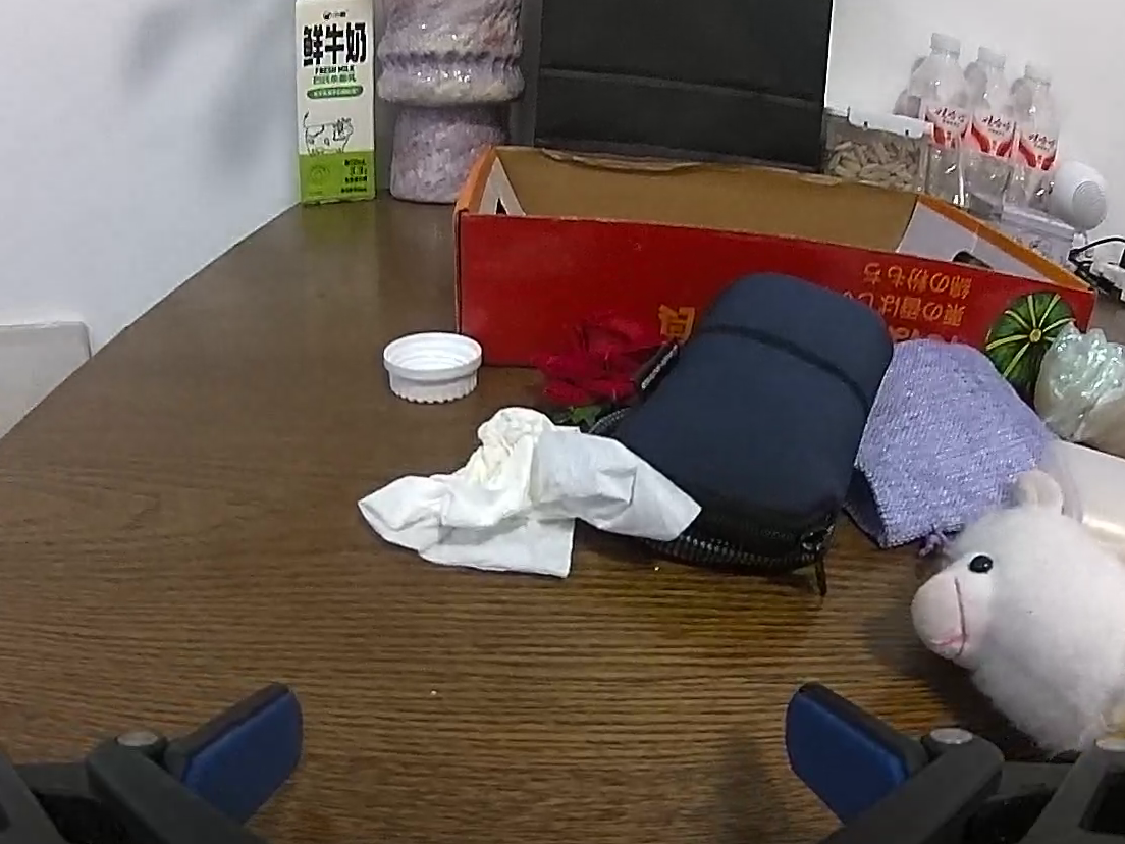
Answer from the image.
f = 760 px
(1) Which horizontal direction in the image must a gripper holding the white bottle cap at (430, 367) go to deliver it to the dark blue pouch, left or right?
Solution: right
(2) As a shutter curtain closes across the frame starting from the right, which is hidden last, the dark blue pouch or the white bottle cap at (430, 367)?
Solution: the white bottle cap
(3) Which border of the image, right or left, is nearer to the lilac cloth at (951, 432)?
Solution: right
